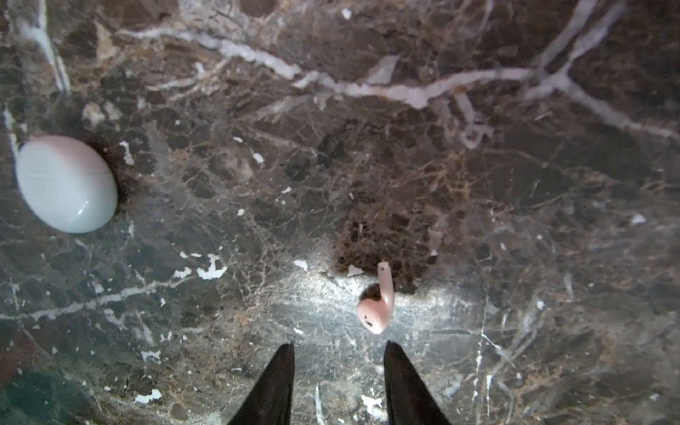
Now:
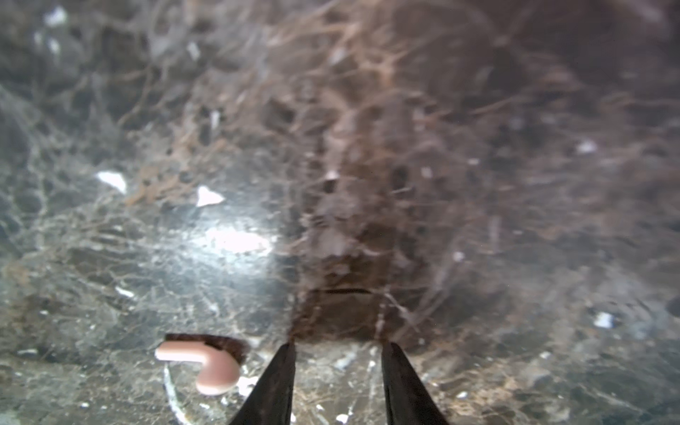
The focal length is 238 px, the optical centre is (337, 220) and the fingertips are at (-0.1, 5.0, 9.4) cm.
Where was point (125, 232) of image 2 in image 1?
[304, 293]
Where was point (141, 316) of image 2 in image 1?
[306, 347]
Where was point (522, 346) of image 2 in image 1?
[625, 386]
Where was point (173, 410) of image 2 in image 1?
[318, 421]
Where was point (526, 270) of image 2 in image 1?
[608, 315]
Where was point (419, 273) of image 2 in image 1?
[508, 318]
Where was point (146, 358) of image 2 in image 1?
[305, 378]
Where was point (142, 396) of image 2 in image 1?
[298, 408]
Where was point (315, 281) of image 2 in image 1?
[425, 324]
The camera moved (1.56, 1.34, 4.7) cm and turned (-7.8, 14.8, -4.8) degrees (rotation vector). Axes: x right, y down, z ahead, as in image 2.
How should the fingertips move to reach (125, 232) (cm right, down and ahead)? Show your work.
In image 1: (304, 293)
Lens distortion: small
Corrected for the turn = (304, 293) rotated by (7.8, -14.8, 4.8) degrees = (235, 257)
Disparity in x = 235 - 125 = 110 px
Pixels from centre = 235 - 337 = -102 px
Depth = (focal length * move right - pixels from centre * move ahead) / disparity = (238 * 1.56 - (-102) * 4.7) / 110 = (371.28 - (-479.4)) / 110 = 850.68 / 110 = 7.7 cm
Right of the camera = (x - centre x) * depth / focal length = (125 - 337) * 7.7 / 238 = -6.9 cm
Down from the camera = (y - centre y) * depth / focal length = (232 - 220) * 7.7 / 238 = 0.4 cm
Offset = (right, down, depth) - fingertips = (-6.9, 0.4, 7.7) - (-0.1, 5.0, 9.4) = (-6.8, -4.6, -1.7) cm
Would the fingertips close on that exact spot? no
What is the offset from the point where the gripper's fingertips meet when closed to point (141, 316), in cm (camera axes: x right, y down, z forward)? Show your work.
In image 1: (306, 347)
Lens distortion: small
Corrected for the turn = (306, 347) rotated by (7.8, -14.8, 4.8) degrees = (234, 310)
Disparity in x = 234 - 141 = 93 px
Pixels from centre = 234 - 337 = -103 px
Depth = (focal length * move right - pixels from centre * move ahead) / disparity = (238 * 1.56 - (-103) * 4.7) / 93 = (371.28 - (-484.1)) / 93 = 855.38 / 93 = 9.2 cm
Right of the camera ~ -7.6 cm
Down from the camera ~ 3.5 cm
Offset = (right, down, depth) - fingertips = (-7.6, 3.5, 9.2) - (-0.1, 5.0, 9.4) = (-7.5, -1.5, -0.2) cm
Would the fingertips close on that exact spot? no
